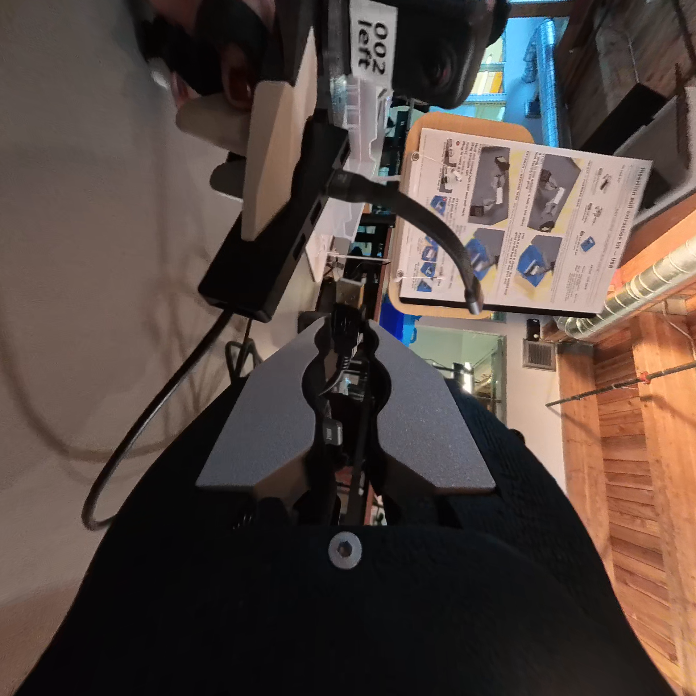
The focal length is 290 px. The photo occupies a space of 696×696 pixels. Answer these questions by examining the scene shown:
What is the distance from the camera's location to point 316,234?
1.758ft

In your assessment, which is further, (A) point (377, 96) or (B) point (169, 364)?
(A) point (377, 96)

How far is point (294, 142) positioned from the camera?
128mm

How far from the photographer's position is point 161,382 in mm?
226

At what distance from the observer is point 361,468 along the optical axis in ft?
5.559

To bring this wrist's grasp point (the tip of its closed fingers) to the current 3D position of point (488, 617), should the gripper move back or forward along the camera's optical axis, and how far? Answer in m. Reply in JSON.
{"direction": "back", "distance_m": 0.111}

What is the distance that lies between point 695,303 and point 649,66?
3.145 meters

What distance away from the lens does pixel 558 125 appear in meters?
4.008

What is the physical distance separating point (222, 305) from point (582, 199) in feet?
2.280

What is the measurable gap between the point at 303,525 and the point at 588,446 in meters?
4.585

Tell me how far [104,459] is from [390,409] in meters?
0.203

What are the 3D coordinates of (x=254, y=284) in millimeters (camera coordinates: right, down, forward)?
(-39, -26, 121)

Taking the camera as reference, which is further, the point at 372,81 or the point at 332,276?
the point at 332,276

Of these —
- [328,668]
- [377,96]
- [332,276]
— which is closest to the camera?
[328,668]

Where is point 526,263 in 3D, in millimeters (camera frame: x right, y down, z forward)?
(350, -165, 571)

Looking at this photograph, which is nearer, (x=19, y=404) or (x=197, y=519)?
(x=197, y=519)

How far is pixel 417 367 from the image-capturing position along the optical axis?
0.328 feet

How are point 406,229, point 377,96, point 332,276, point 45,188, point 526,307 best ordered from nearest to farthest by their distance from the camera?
point 45,188 → point 377,96 → point 406,229 → point 526,307 → point 332,276

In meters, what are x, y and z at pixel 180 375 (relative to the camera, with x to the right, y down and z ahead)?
(-0.083, 0.014, 0.145)

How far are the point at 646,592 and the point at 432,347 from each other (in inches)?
122.56

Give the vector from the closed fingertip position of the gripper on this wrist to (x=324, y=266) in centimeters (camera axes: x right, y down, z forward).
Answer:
(-5.3, -17.5, 52.0)

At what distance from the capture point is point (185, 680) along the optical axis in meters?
0.038

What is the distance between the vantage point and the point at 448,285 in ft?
1.866

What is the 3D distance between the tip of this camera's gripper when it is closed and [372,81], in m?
0.170

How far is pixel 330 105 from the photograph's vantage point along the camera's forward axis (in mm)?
171

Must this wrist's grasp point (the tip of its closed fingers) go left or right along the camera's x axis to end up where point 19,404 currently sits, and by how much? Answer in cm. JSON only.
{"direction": "left", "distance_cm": 15.6}

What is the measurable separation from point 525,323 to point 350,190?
15.305ft
